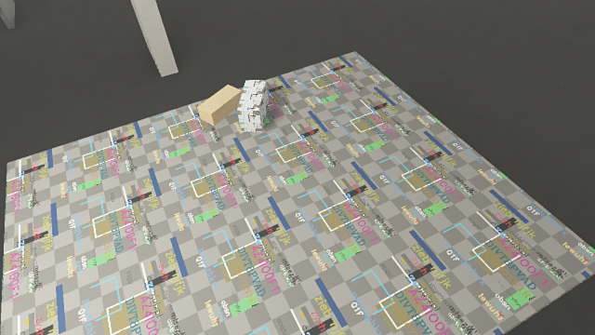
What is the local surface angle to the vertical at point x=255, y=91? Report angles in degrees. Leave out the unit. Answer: 90
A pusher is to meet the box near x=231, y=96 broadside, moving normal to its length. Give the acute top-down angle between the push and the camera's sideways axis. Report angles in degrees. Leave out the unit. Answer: 38
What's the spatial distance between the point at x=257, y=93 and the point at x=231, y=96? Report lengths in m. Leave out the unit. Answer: 0.099
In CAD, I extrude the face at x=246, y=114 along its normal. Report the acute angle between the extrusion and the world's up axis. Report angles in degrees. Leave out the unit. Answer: 88
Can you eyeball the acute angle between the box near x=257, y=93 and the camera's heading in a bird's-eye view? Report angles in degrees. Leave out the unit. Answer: 7
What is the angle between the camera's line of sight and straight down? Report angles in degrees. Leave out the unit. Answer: 42
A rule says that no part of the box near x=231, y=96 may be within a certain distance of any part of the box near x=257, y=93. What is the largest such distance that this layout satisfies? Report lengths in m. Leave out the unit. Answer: 0.017
